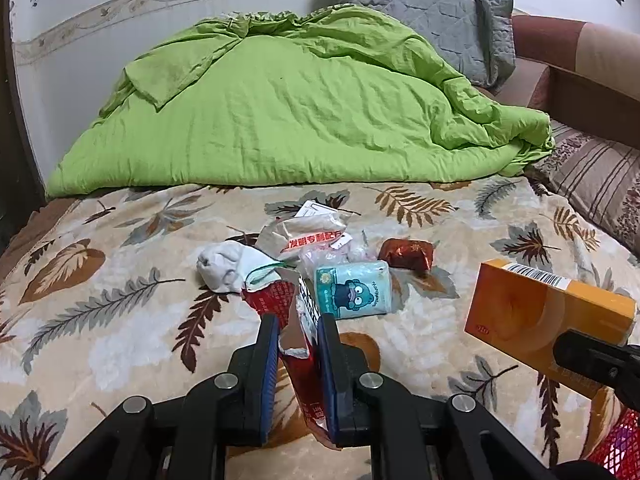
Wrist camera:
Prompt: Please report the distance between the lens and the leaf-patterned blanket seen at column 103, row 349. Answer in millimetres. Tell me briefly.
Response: It's about 257 millimeters away.

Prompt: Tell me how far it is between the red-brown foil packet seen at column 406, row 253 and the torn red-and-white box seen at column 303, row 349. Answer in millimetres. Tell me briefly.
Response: Roughly 284 millimeters in a straight line.

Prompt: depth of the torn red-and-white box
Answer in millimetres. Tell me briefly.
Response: About 103 millimeters from the camera.

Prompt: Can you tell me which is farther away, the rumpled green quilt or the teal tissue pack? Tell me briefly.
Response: The rumpled green quilt is the farther one.

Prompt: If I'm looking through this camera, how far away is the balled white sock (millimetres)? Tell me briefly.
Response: Roughly 326 millimeters.

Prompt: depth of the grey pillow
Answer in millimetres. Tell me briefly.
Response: Looks like 689 millimeters.

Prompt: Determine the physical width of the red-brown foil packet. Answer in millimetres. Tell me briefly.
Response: I'd estimate 37 millimeters.

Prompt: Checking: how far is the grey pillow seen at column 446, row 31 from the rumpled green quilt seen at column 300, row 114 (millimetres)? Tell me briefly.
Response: About 609 millimeters.

